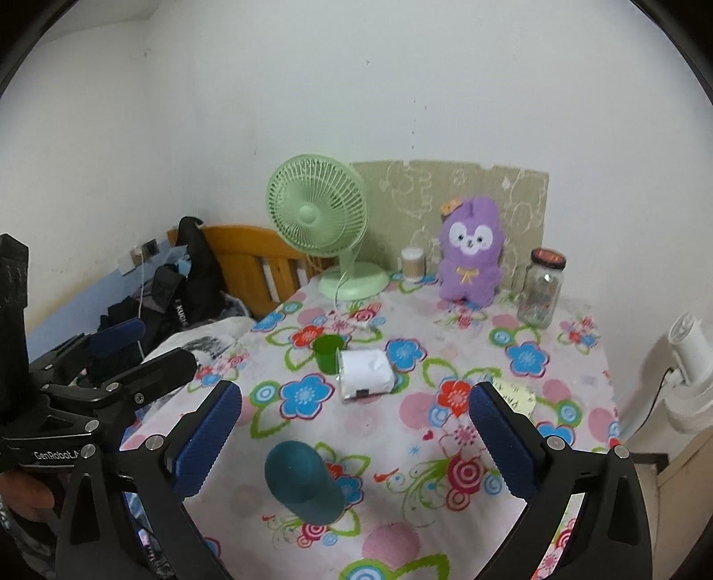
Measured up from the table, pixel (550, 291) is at 84 millimeters.
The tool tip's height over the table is 214 millimeters.
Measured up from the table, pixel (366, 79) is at 491 millimeters.
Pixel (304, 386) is 0 millimeters above the table.
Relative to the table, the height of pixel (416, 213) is 156 millimeters.
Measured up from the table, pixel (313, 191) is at 251 millimeters.
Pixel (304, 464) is 106 millimeters above the table.
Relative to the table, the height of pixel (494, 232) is 146 millimeters.
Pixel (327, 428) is 0 millimeters above the table.
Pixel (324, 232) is 168 millimeters above the table.
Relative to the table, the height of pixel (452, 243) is 119 millimeters.
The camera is 314 millimeters above the table.
